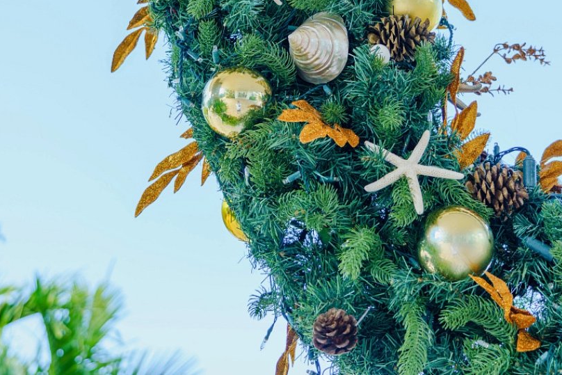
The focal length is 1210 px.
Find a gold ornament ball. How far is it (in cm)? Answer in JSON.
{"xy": [455, 243], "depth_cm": 128.4}
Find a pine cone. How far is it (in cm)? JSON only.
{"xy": [400, 35], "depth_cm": 139.6}
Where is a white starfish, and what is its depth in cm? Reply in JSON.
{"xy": [410, 170], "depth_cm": 131.0}
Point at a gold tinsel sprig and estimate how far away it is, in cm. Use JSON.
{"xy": [174, 172], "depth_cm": 152.1}
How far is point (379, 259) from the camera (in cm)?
131.9
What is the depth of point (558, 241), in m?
1.278
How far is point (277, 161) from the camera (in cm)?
137.3
